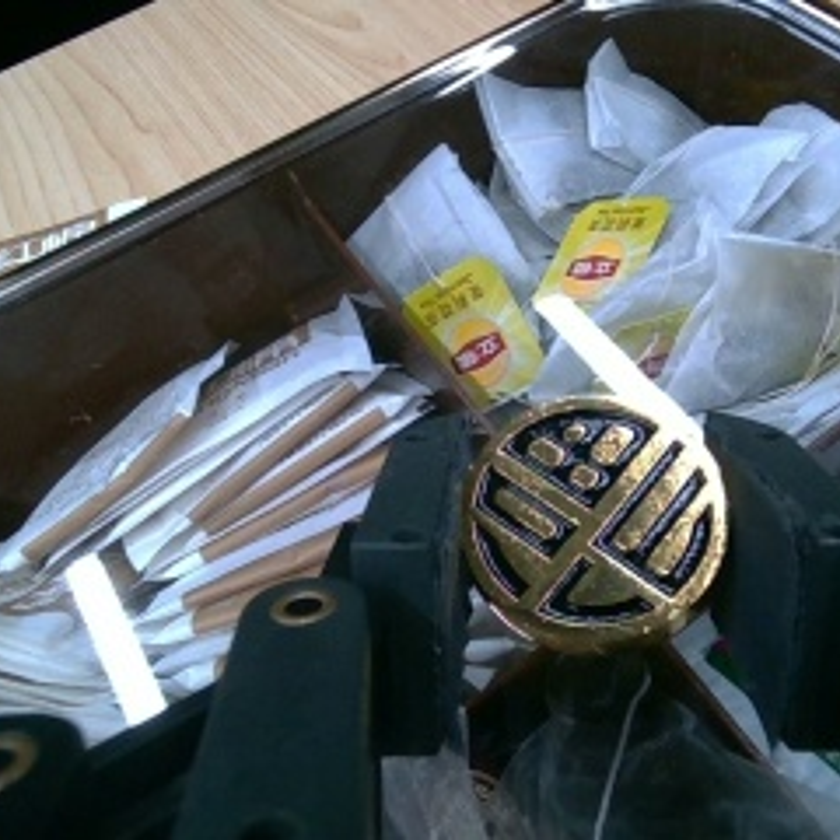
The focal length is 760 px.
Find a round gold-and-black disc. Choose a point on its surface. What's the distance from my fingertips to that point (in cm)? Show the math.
Where the fingertips would meet: at (580, 464), depth ≈ 11.2 cm
Round gold-and-black disc: at (596, 502), depth ≈ 8.7 cm
Forward = object depth - fingertip depth = 8.7 - 11.2 = -2.5 cm
Right of the fingertips ≈ 0.0 cm
Down from the fingertips ≈ 0.3 cm
Total distance = √(forward² + right² + down²) = √((-2.5)² + 0.0² + 0.3²) = 2.5 cm
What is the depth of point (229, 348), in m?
0.195
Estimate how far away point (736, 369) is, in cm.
15.2
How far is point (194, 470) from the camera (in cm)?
15.7
